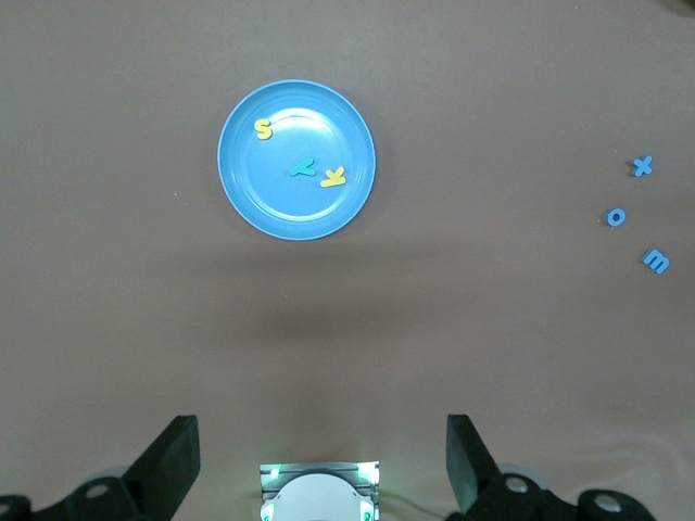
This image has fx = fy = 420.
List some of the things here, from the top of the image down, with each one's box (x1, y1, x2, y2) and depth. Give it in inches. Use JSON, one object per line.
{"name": "blue plate", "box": [218, 80, 376, 240], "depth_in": 21.4}
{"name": "yellow letter", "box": [254, 118, 273, 140], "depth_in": 20.7}
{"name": "yellow letter", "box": [320, 166, 346, 188], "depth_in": 21.7}
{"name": "blue letter", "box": [642, 249, 670, 275], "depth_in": 24.0}

